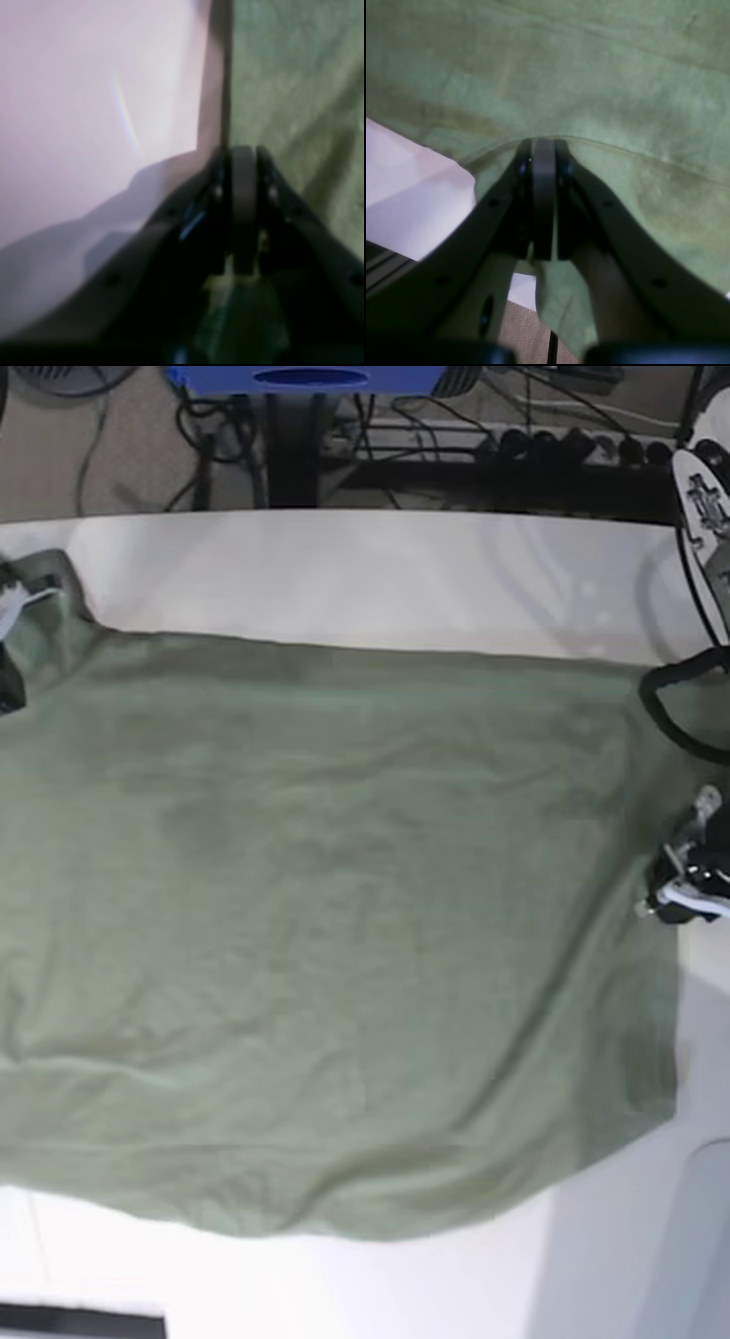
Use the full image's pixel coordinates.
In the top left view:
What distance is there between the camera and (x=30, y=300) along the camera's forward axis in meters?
0.105

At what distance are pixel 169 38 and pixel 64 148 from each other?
5.4cm

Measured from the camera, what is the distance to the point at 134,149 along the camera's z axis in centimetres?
11.2

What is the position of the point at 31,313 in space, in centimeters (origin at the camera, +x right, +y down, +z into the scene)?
(-4.7, 4.2, 10.5)

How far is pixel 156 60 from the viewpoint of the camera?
0.370 ft

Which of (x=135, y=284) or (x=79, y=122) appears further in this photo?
(x=79, y=122)

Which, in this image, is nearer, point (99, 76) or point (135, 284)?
point (135, 284)

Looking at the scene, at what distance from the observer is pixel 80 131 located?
108 millimetres

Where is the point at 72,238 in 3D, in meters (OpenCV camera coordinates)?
(-0.035, 0.019, 0.108)

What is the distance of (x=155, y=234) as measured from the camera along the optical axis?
0.257 ft

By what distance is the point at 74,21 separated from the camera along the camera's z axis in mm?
107

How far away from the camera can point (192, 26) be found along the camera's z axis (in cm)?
11.5

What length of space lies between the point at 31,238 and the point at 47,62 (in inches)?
2.22

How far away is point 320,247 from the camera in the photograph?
0.066 metres

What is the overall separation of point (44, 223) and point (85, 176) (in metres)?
0.019

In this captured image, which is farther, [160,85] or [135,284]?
[160,85]

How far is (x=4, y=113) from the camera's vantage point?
10.4cm

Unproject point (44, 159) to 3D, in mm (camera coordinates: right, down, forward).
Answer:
(-43, -7, 106)

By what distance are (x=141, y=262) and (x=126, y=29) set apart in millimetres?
83

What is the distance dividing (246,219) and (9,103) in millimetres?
83

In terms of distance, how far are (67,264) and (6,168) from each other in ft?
0.116
